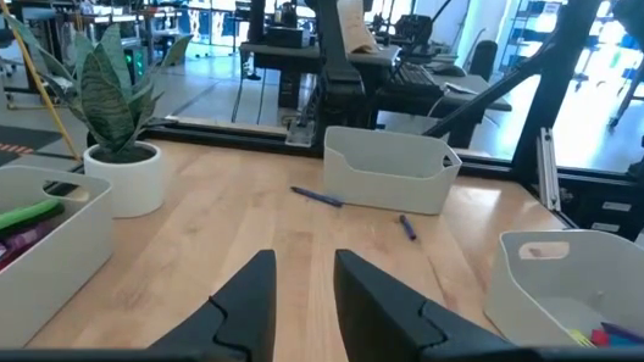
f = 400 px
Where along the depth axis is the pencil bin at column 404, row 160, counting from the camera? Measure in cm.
approximately 66.1cm
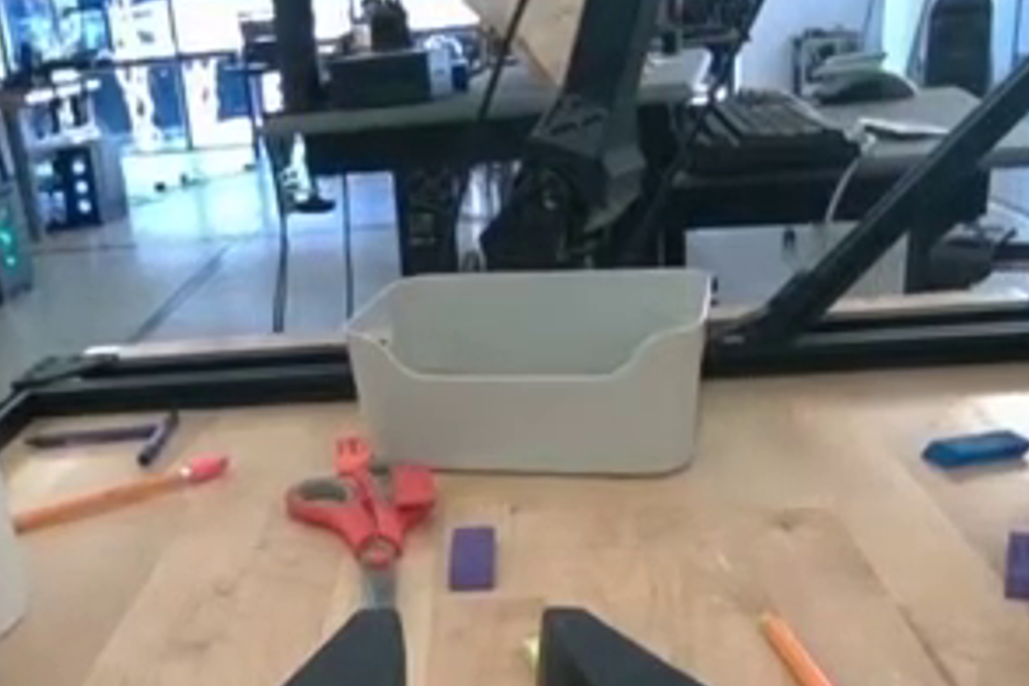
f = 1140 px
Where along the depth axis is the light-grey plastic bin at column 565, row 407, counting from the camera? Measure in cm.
approximately 57.0cm
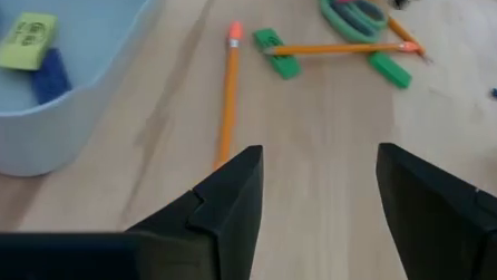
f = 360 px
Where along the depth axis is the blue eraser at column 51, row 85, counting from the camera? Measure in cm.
approximately 21.1cm
